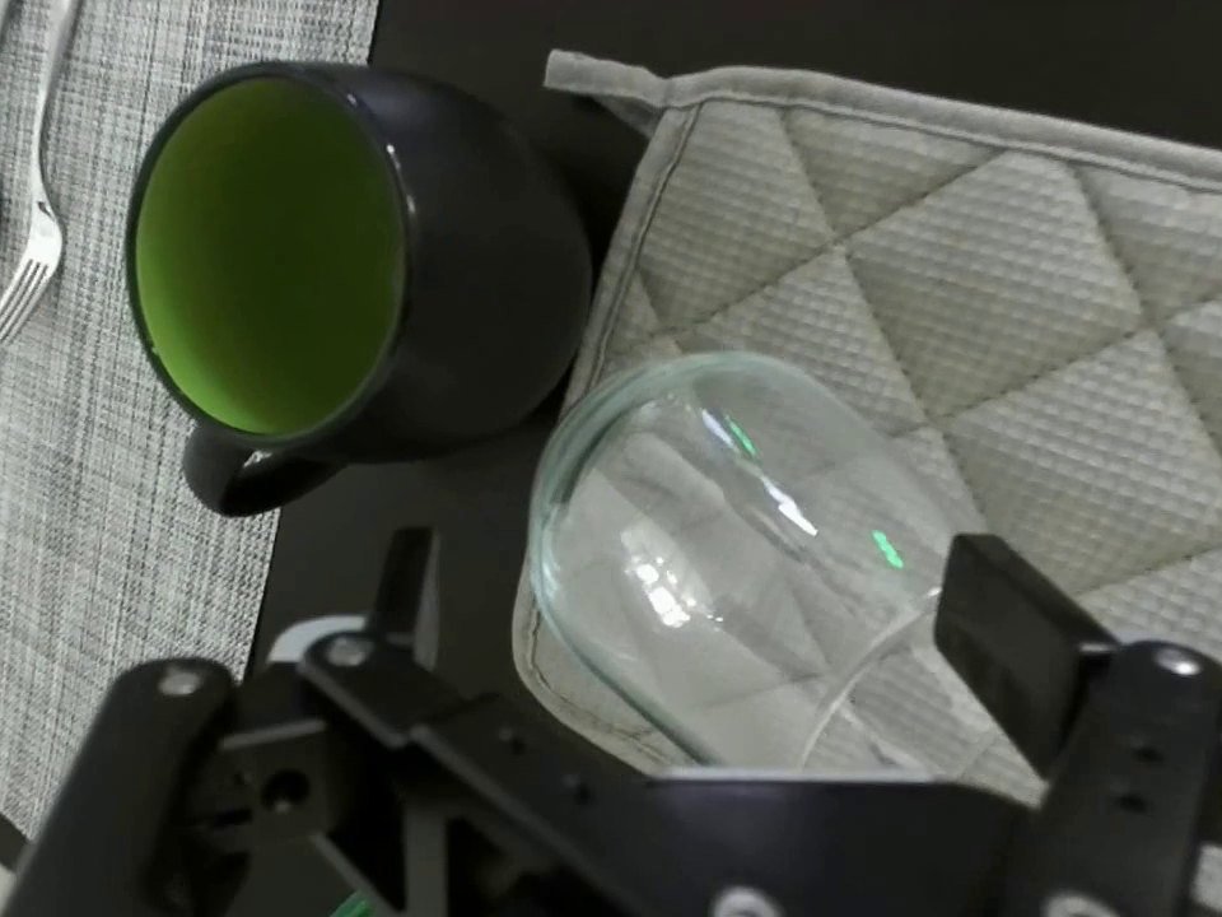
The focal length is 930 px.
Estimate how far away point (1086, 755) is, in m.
0.091
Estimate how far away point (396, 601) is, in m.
0.131
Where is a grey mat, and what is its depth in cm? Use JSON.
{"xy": [1022, 282], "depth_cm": 23.2}
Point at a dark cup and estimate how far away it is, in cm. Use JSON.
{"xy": [485, 266], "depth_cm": 21.4}
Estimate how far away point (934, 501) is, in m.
0.246
